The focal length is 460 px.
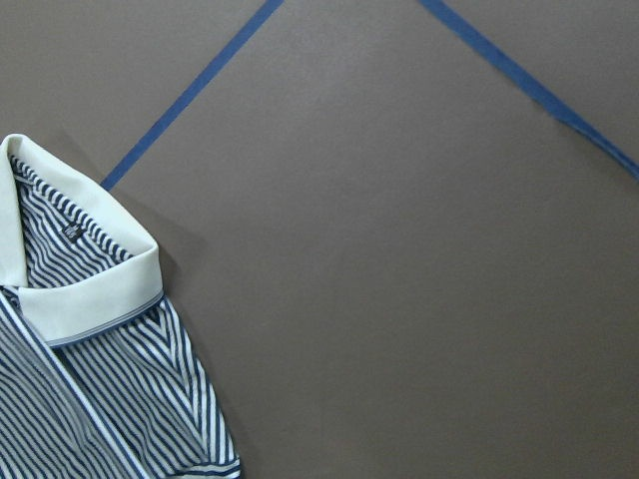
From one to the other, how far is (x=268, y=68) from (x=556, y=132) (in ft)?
0.625

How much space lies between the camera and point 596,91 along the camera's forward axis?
0.267 m

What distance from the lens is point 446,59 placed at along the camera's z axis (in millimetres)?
291

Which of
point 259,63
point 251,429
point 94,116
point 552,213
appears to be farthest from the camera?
point 94,116

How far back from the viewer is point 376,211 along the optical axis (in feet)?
0.960

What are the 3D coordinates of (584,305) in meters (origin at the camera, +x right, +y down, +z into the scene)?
(0.148, 0.038, 0.259)

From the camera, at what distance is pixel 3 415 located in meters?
0.346

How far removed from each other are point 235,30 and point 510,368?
28.9 cm

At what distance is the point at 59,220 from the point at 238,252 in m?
0.143

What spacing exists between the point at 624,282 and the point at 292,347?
197 millimetres

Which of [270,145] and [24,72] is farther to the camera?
[24,72]

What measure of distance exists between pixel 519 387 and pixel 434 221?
0.107m

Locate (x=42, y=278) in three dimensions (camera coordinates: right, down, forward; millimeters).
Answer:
(-210, 31, 348)

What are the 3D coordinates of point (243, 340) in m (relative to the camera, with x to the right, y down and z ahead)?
(-0.052, 0.069, 0.308)

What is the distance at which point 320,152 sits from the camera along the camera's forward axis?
306 mm

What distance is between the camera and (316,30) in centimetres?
31.5

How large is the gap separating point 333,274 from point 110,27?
0.263 m

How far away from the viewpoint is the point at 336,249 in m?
0.297

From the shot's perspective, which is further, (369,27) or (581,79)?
(369,27)

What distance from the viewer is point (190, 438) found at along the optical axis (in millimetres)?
303

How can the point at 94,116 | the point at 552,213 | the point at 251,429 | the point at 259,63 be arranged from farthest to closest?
the point at 94,116 > the point at 259,63 > the point at 251,429 > the point at 552,213

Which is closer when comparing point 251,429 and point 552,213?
point 552,213

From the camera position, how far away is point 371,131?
29.8 centimetres
